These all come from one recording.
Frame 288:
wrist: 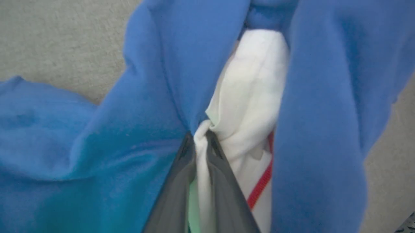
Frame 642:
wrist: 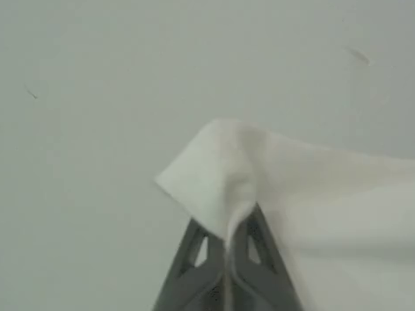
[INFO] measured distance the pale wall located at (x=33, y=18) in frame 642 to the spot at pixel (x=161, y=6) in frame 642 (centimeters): 9.7
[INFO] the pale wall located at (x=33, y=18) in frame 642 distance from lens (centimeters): 33.4
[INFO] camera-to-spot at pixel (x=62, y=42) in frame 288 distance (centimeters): 11.7
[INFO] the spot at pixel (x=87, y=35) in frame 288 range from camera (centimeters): 12.2
